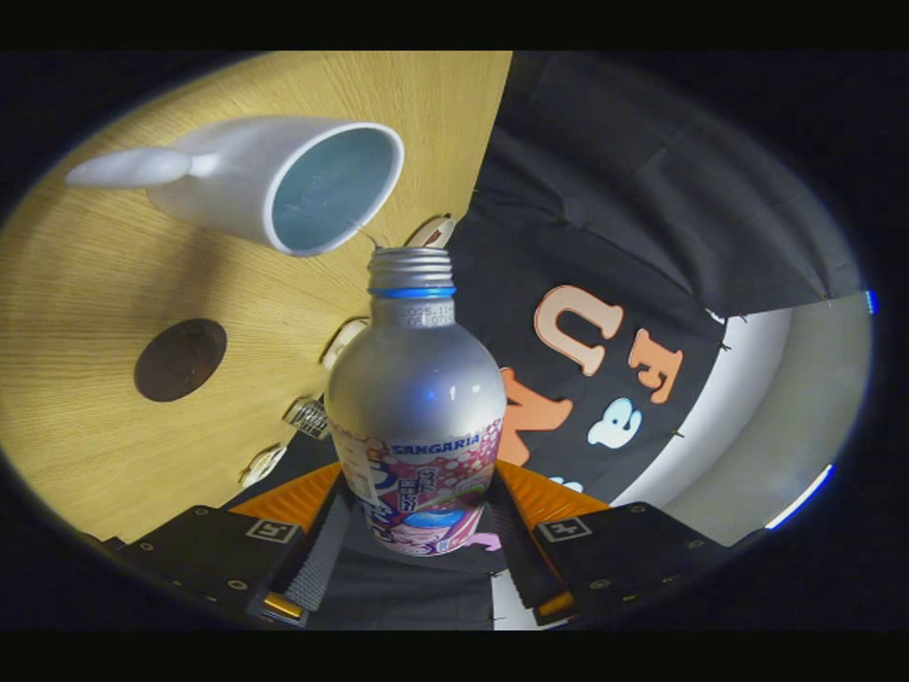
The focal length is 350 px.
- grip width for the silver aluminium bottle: 53 mm
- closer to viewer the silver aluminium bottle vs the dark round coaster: the silver aluminium bottle
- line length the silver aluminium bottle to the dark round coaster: 274 mm
